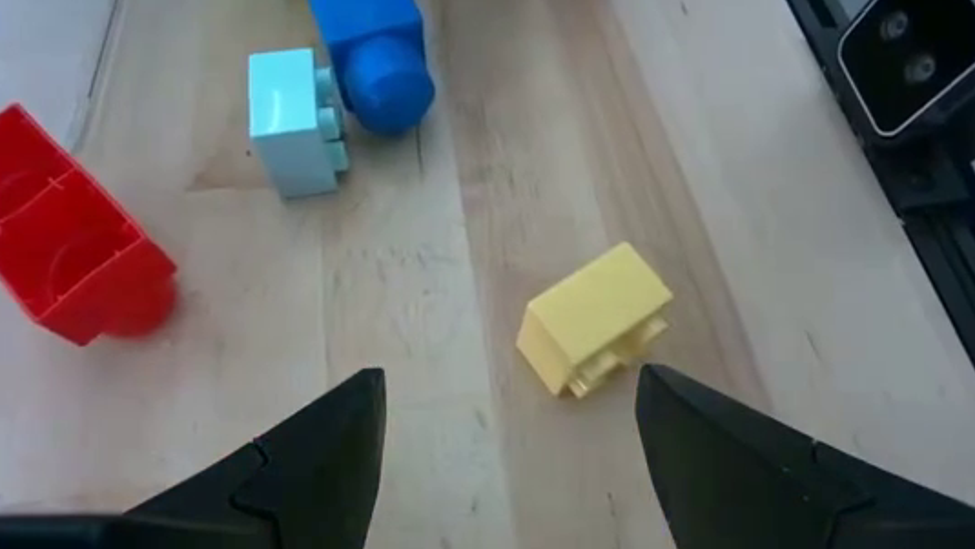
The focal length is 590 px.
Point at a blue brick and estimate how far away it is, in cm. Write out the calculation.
Position in the image: (361, 0)
Edge pixels: (331, 55), (422, 23)
Span in pixels = √((422 − 331)² + (55 − 23)²) = 96 px
Actual span ≈ 3.0 cm
Distance from the camera = focal length × actual span / span in pixels = 590 × 3.0 / 96 = 18.4 cm
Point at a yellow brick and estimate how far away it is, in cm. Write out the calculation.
Position in the image: (593, 323)
Edge pixels: (566, 280), (625, 364)
Span in pixels = √((625 − 566)² + (364 − 280)²) = 103 px
Actual span ≈ 2.5 cm
Distance from the camera = focal length × actual span / span in pixels = 590 × 2.5 / 103 = 14.3 cm
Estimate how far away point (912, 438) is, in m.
0.161
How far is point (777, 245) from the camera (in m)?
0.186
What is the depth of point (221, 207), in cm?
19.0
